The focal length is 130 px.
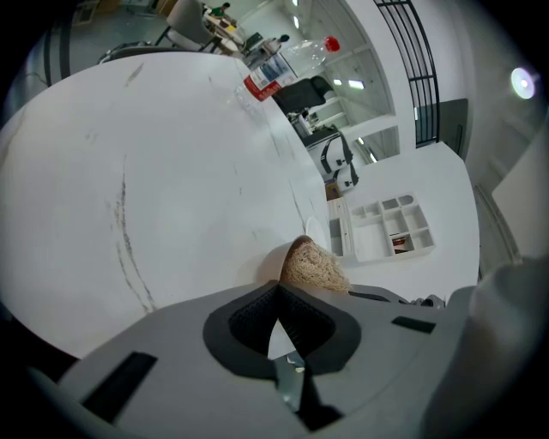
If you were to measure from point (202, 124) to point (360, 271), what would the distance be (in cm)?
227.1

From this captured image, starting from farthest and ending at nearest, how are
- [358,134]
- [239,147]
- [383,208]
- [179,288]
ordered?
[358,134], [383,208], [239,147], [179,288]

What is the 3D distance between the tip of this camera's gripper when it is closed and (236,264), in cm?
6.1

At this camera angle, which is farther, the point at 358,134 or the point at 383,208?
the point at 358,134

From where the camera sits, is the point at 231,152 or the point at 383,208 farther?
the point at 383,208

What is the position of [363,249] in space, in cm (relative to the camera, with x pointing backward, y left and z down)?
(-183.1, -141.0, 51.3)

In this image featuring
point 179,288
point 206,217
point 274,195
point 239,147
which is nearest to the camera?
point 179,288

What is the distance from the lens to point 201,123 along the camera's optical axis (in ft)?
0.447

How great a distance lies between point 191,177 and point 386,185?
2.988 m

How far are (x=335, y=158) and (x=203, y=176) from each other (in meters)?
2.126

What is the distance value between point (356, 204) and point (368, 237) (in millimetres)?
704

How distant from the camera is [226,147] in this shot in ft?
0.546

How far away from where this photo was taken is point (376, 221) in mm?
1843

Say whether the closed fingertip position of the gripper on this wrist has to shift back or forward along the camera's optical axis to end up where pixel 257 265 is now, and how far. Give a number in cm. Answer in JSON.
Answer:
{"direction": "forward", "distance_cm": 5.6}

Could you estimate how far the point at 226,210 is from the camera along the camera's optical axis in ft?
0.485

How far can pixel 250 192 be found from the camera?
0.190m

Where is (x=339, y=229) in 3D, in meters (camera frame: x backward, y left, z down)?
(-1.943, -1.012, 0.179)

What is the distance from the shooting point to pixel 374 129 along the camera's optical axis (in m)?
1.920

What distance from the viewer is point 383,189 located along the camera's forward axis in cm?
204.1

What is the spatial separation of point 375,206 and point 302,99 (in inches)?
75.77

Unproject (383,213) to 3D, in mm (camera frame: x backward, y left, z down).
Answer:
(-1684, -1669, -80)

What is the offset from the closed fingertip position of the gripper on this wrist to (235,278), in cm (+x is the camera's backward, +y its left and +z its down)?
(-2.4, 5.3, 1.4)

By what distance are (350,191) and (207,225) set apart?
2915 millimetres

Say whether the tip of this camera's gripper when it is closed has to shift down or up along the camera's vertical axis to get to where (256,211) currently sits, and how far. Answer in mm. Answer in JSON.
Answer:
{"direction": "up", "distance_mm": 64}

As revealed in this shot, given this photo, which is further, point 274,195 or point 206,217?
point 274,195

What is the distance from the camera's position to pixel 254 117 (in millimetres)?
250

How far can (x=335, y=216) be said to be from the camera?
1.830 metres
